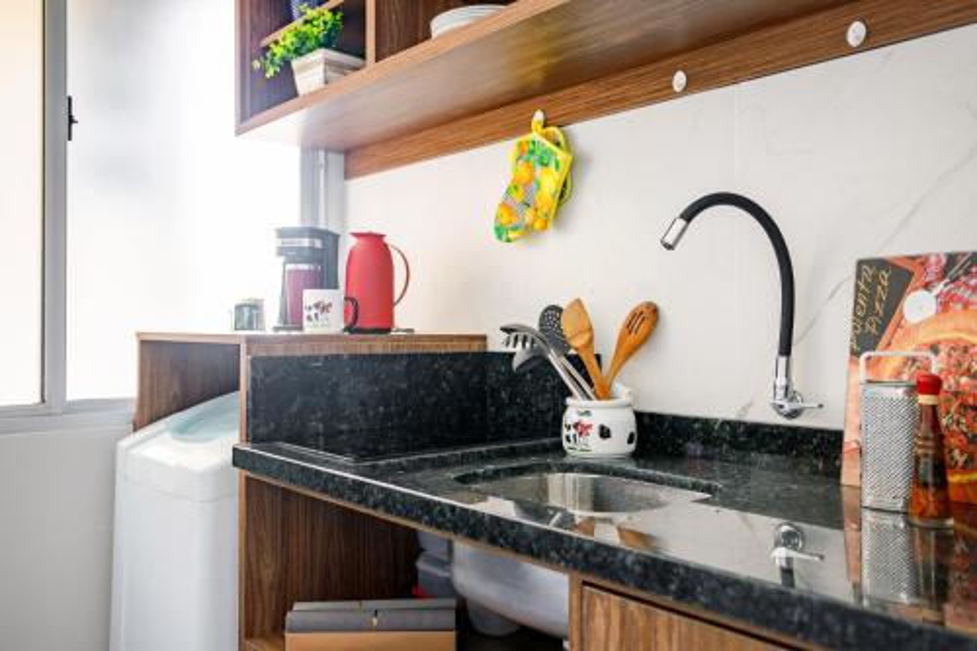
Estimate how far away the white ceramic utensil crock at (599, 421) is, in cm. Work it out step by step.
Edges: (561, 422), (637, 422)
Physical size across the line of sight ≈ 13.8 cm
Size in pixels = 637 - 561 = 76 px
Focal length ≈ 770 px
Depth = focal length * physical size / size in pixels = 770 * 13.8 / 76 = 139.8 cm
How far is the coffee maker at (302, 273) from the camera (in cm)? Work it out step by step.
Edges: (300, 225), (300, 329)
Physical size across the line of sight ≈ 25.0 cm
Size in pixels = 329 - 225 = 104 px
Depth = focal length * physical size / size in pixels = 770 * 25.0 / 104 = 185.1 cm
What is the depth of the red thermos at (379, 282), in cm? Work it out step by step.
Edges: (379, 232), (372, 332)
Physical size across the line of sight ≈ 23.9 cm
Size in pixels = sqrt((379 - 372)^2 + (332 - 232)^2) = 100 px
Depth = focal length * physical size / size in pixels = 770 * 23.9 / 100 = 184.0 cm
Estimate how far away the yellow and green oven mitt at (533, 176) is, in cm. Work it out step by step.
Edges: (542, 111), (505, 243)
Physical size across the line of sight ≈ 30.3 cm
Size in pixels = sqrt((542 - 505)^2 + (243 - 111)^2) = 137 px
Depth = focal length * physical size / size in pixels = 770 * 30.3 / 137 = 170.3 cm
